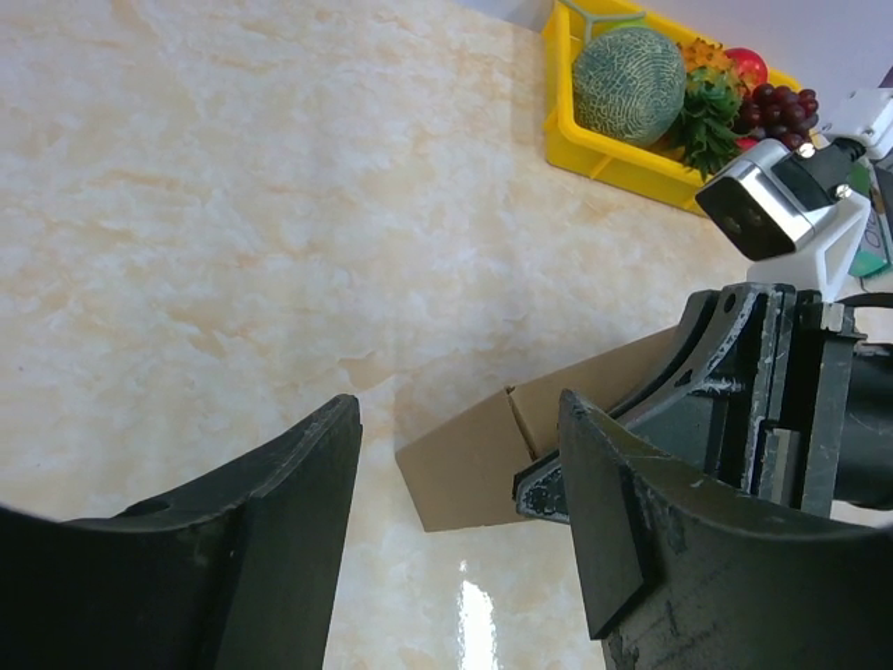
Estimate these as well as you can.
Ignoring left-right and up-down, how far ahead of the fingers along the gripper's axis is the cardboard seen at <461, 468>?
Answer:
6.0 cm.
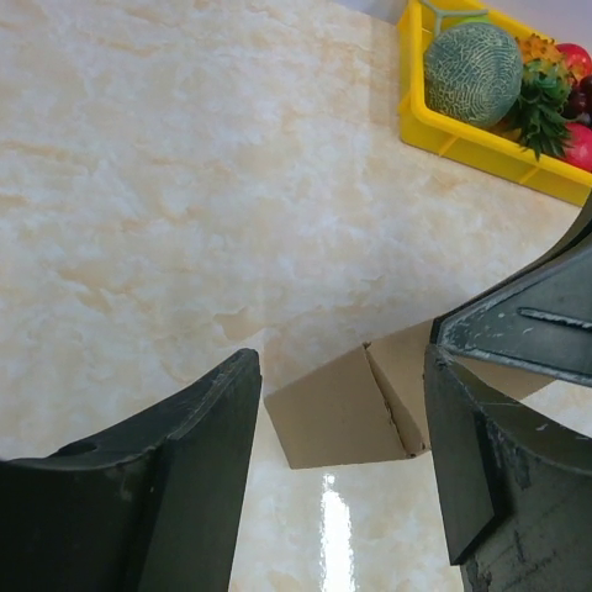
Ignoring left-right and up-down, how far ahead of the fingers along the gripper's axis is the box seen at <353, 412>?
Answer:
4.4 cm.
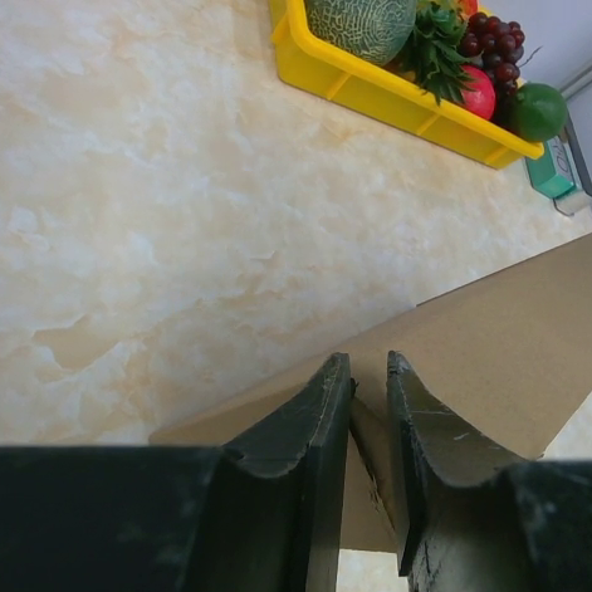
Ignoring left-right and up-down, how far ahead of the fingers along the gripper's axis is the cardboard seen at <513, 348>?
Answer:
3.8 cm.
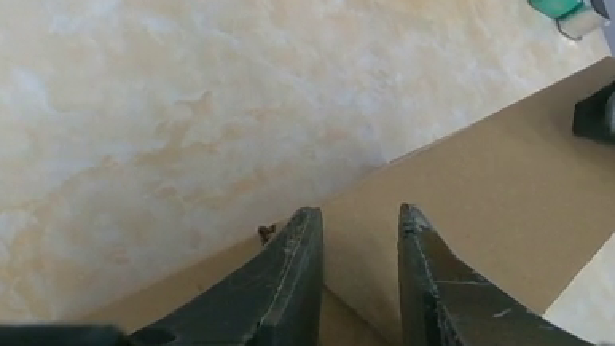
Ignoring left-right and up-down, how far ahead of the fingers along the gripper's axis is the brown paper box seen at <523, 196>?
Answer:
3.8 cm.
